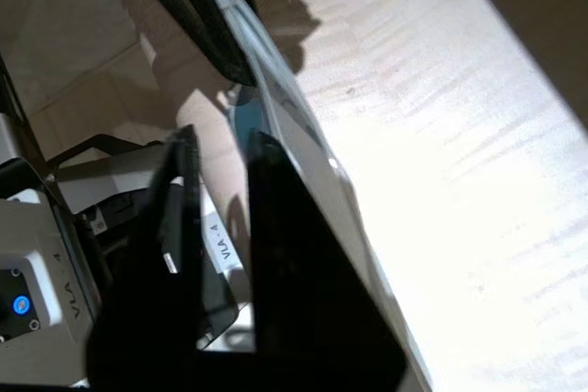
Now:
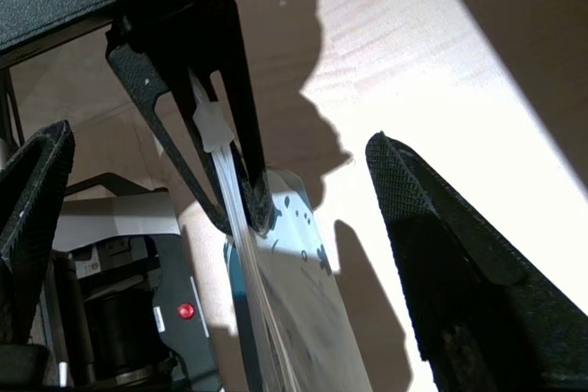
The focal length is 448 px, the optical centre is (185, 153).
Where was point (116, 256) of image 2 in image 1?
[120, 213]
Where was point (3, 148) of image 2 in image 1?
[9, 123]
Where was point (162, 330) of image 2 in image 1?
[174, 273]
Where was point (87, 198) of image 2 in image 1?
[82, 162]
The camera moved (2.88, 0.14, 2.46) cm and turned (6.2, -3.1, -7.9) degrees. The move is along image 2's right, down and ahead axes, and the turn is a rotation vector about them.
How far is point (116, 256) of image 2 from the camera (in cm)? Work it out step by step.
Match in image 1: (120, 213)
Lens distortion: small
Corrected for the turn = (120, 213) rotated by (-6.2, 3.1, 7.9) degrees = (132, 254)
Shift in x = 132 − 116 = 16 px
Pixels from centre = 132 − 185 = -53 px
Depth = (focal length × move right − pixels from centre × move ahead) ÷ shift = (448 × 2.88 − (-53) × 2.46) ÷ 16 = (1290.24 − (-130.38)) ÷ 16 = 1420.62 ÷ 16 = 88.8 cm
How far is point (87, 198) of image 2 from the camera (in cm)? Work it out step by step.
Match in image 1: (82, 162)
Lens distortion: small
Corrected for the turn = (82, 162) rotated by (-6.2, 3.1, 7.9) degrees = (103, 198)
Shift in x = 103 − 87 = 16 px
Pixels from centre = 103 − 185 = -82 px
Depth = (focal length × move right − pixels from centre × move ahead) ÷ shift = (448 × 2.88 − (-82) × 2.46) ÷ 16 = (1290.24 − (-201.72)) ÷ 16 = 1491.96 ÷ 16 = 93.2 cm
